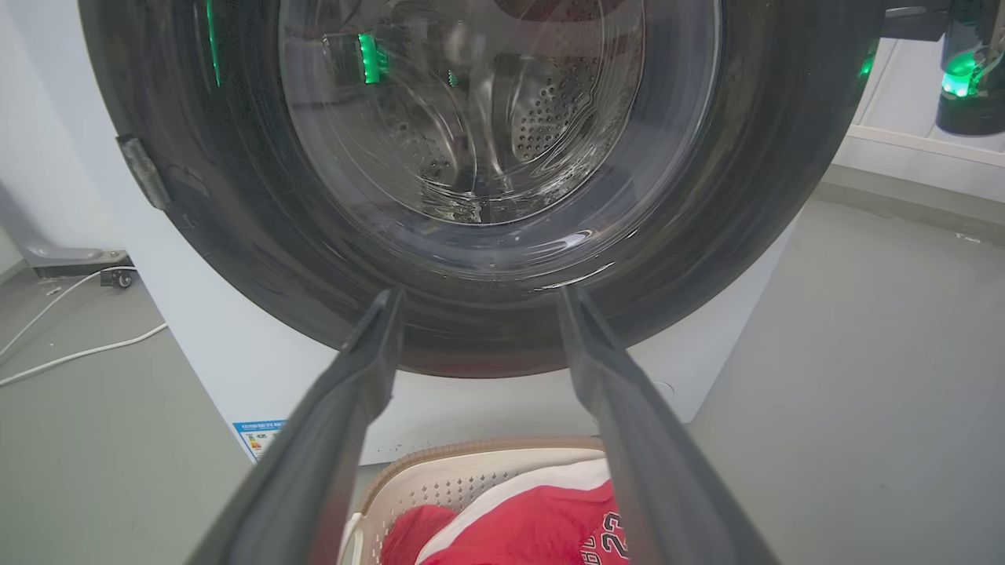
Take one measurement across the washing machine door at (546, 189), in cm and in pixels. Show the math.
Actual span: about 47.6 cm
Edge pixels: (142, 189), (814, 189)
Span in pixels = 814 - 142 = 672 px
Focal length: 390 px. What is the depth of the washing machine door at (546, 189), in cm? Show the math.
Depth = focal length * actual span / span in pixels = 390 * 47.6 / 672 = 27.6 cm
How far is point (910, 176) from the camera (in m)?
1.348
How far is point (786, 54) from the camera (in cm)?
24.9
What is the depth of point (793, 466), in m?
0.546
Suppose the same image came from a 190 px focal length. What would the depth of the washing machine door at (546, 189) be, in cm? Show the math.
Depth = focal length * actual span / span in pixels = 190 * 47.6 / 672 = 13.5 cm
